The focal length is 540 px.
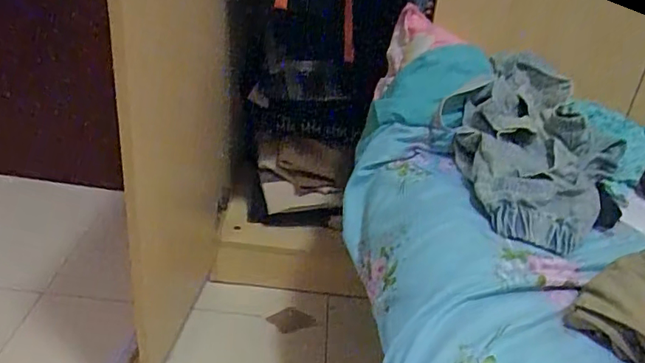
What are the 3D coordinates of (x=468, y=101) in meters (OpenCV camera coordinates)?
(0.202, -0.111, 0.750)

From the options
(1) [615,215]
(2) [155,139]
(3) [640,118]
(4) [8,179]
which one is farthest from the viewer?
(4) [8,179]

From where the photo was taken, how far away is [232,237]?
46.19 inches

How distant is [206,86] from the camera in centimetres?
95.7

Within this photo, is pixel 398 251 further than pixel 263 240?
No

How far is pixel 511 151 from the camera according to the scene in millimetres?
704

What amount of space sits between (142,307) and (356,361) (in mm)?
462

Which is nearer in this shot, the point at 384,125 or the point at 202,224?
the point at 384,125

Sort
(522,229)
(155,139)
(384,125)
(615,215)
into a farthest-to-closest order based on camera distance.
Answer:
(155,139) > (384,125) > (615,215) > (522,229)

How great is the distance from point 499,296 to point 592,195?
26.4 cm

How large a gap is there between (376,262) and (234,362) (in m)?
0.495

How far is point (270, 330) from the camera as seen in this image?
1083 mm

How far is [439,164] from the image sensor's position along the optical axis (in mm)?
771

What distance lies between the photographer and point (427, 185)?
27.36 inches

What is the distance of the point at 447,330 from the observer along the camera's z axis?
0.485 meters

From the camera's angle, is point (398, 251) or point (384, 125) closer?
point (398, 251)

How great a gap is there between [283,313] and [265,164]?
0.326 meters

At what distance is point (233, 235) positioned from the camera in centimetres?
117.2

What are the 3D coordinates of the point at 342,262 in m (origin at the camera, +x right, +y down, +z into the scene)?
(0.042, 0.173, 1.164)

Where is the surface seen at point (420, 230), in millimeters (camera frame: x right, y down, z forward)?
(112, 56, 622)

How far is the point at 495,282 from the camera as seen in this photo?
0.521m

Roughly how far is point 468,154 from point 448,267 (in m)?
0.221

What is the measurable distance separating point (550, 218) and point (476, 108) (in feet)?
0.633
